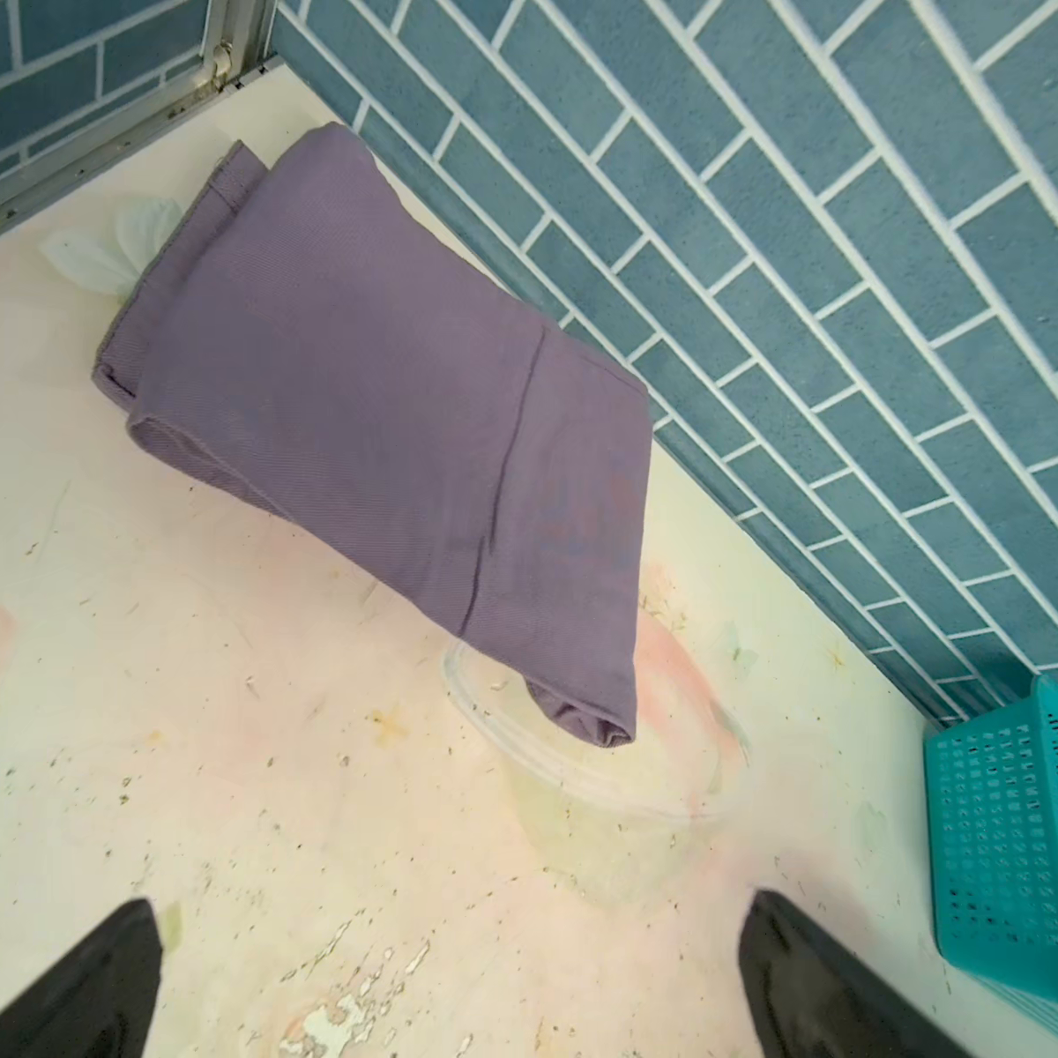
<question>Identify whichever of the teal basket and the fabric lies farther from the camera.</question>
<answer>the teal basket</answer>
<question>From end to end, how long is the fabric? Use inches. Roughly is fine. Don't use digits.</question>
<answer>thirteen inches</answer>
